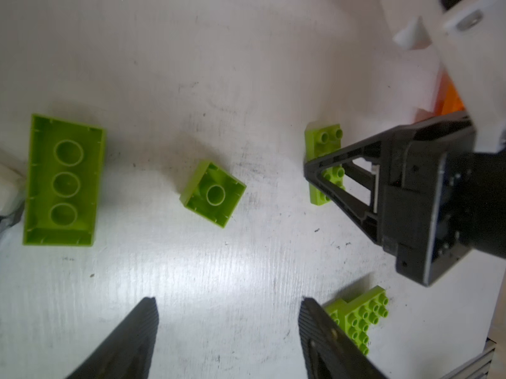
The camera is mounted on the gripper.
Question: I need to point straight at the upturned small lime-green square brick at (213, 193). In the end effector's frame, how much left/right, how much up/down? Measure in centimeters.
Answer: Left by 1.0 cm, up by 2.2 cm

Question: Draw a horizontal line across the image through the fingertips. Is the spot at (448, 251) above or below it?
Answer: Above

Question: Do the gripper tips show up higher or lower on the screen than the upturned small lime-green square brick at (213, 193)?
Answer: Lower

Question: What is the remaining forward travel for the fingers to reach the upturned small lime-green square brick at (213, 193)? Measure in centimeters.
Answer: 6.2 cm

